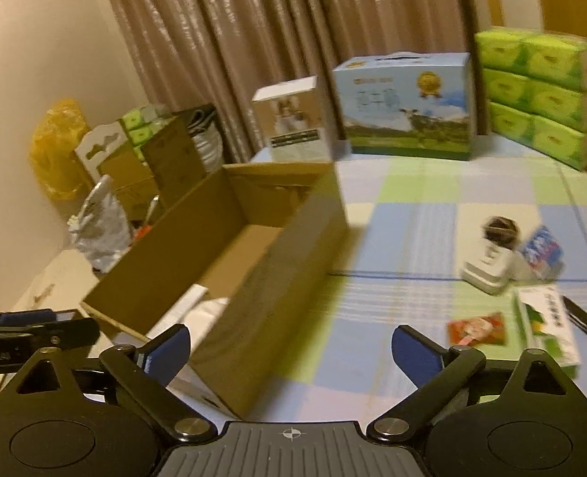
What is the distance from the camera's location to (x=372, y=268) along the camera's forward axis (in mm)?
472

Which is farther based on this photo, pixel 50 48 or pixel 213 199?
pixel 50 48

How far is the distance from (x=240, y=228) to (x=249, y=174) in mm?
117

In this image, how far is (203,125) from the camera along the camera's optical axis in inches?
61.64

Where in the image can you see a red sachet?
[478, 327]

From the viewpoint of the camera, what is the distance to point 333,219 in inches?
18.99

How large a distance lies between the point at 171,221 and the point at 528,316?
0.493 metres

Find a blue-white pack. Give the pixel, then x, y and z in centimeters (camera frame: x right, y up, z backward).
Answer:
[541, 248], at (30.9, -1.0, -34.2)

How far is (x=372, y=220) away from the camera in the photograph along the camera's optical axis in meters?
0.554

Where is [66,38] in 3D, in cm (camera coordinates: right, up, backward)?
(-126.1, 113.2, -133.6)

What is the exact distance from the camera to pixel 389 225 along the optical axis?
532 millimetres

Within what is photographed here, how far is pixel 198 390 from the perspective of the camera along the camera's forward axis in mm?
311

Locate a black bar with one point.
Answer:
(584, 319)

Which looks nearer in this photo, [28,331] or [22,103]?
[28,331]

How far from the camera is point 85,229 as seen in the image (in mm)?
1094

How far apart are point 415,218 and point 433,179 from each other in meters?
0.123

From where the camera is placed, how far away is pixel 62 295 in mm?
1169

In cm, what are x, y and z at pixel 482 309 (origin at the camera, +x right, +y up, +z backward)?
(23.0, -8.5, -36.1)

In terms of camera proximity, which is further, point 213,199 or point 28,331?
point 213,199

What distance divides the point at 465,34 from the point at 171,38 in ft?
4.965

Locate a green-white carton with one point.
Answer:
(548, 323)
